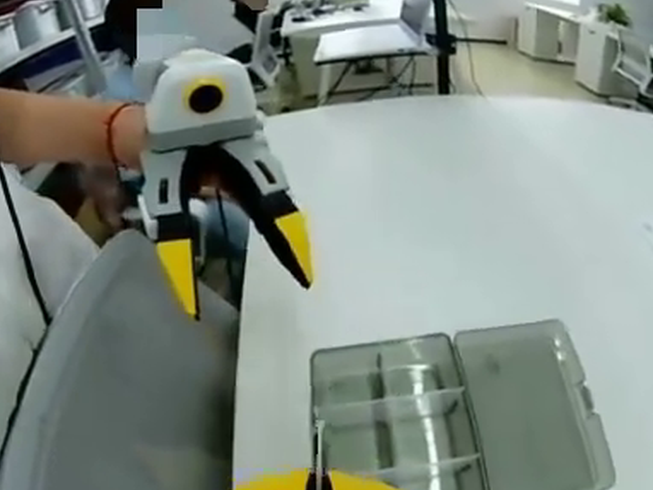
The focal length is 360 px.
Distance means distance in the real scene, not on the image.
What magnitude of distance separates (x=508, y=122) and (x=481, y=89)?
246.8 cm

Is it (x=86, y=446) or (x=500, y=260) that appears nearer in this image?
(x=86, y=446)

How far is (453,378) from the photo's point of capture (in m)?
0.264

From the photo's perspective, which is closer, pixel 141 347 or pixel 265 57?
pixel 141 347

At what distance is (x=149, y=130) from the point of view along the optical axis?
217 mm

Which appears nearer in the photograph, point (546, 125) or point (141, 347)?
point (141, 347)

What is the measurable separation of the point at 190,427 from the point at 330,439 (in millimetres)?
128

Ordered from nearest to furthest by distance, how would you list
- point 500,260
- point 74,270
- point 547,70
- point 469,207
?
1. point 74,270
2. point 500,260
3. point 469,207
4. point 547,70

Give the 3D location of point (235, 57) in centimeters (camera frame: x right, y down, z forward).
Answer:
(-62.5, -136.6, 228.0)

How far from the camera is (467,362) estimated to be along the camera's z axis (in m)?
0.269

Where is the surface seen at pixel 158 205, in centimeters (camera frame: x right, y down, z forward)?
(-10.4, -2.8, 20.9)

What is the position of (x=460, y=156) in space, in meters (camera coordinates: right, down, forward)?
(0.216, -0.151, 0.552)

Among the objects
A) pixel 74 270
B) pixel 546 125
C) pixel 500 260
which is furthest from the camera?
pixel 546 125

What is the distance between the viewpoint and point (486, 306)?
0.341 m

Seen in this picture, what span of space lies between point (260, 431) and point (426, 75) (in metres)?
2.687

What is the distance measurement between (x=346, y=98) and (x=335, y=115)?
2.087 m

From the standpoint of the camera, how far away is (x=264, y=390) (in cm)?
30.9

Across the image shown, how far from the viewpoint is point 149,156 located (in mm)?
232

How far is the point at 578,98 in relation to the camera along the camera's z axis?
2559mm

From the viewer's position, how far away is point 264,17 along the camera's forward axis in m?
1.932

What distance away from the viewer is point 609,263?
35.6cm

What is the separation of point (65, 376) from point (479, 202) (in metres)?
0.501

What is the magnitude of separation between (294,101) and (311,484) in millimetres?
2961
